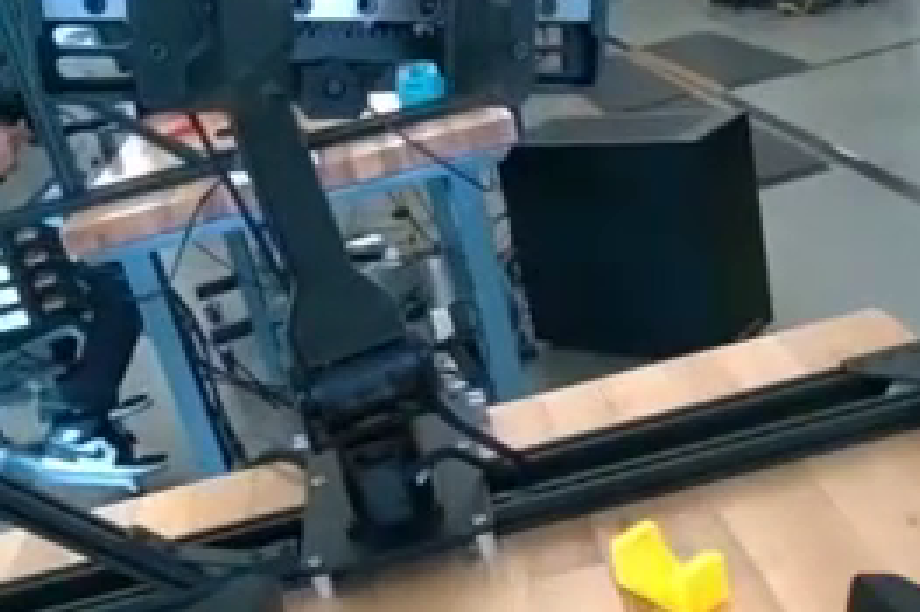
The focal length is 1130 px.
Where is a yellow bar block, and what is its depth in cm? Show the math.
Pixel: (687, 585)
Opposite edges: (612, 542), (725, 598)
Apparent span = sqrt((725 - 612)**2 + (598 - 542)**2) = 126 px
True span ~ 7.1 cm
Depth = focal length * true span / apparent span = 1130 * 7.1 / 126 = 63.7 cm
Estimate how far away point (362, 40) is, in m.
0.370
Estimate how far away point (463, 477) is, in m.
0.749
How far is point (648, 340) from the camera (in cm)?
271.8
